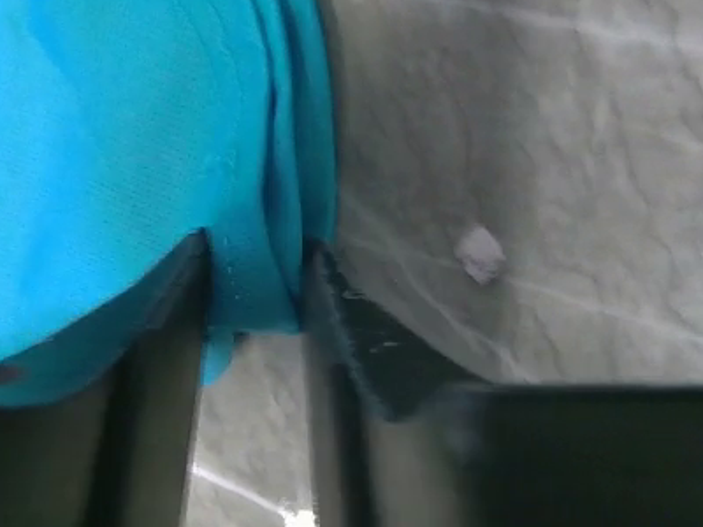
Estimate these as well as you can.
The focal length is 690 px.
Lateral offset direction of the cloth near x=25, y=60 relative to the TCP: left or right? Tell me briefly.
Left, that's it.

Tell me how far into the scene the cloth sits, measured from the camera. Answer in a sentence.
The cloth sits about 17.7 centimeters away.

